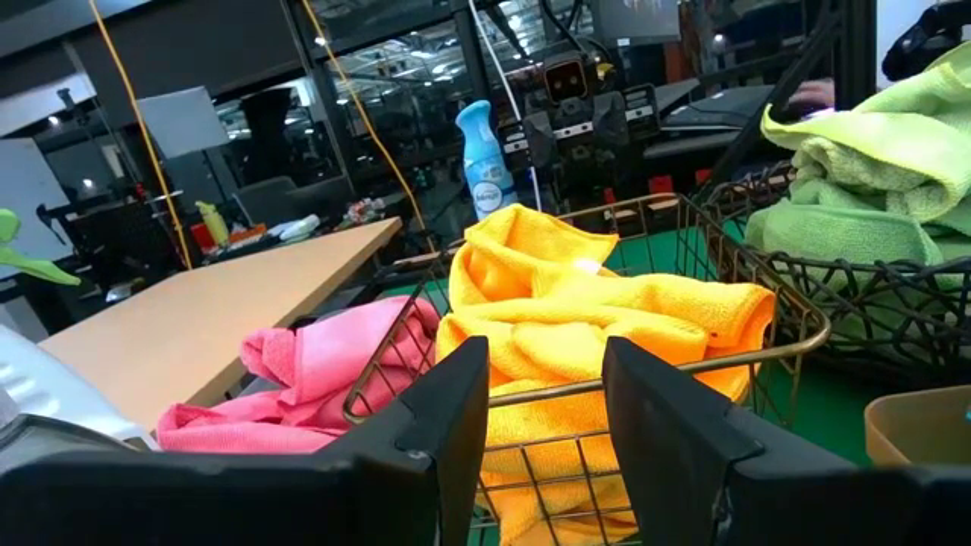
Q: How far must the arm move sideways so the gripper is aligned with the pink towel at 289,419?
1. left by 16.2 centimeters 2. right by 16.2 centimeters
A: 1.
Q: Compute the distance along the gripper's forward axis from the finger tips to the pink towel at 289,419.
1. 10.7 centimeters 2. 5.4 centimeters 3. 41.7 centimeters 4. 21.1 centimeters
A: 4.
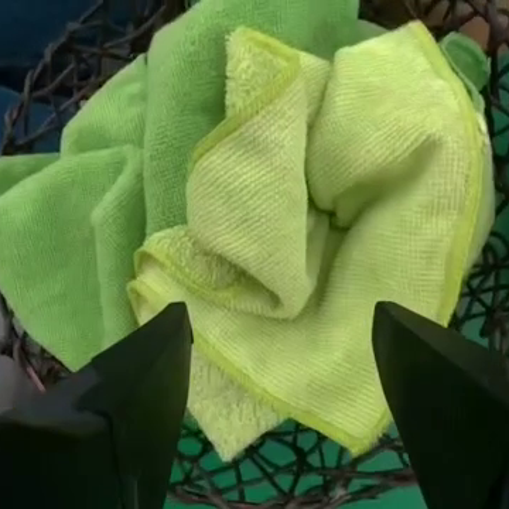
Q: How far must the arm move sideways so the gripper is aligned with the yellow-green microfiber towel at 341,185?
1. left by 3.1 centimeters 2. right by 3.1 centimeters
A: 2.
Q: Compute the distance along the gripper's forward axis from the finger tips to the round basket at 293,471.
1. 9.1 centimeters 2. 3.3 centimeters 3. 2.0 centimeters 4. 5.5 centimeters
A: 1.
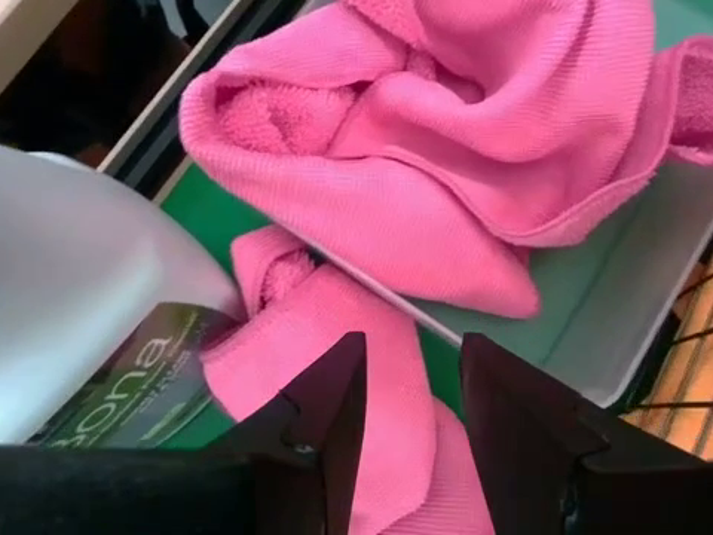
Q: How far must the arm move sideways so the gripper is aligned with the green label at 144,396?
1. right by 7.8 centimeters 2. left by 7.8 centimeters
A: 2.
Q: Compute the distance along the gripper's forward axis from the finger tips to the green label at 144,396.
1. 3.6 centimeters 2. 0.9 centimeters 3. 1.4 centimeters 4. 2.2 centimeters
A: 1.
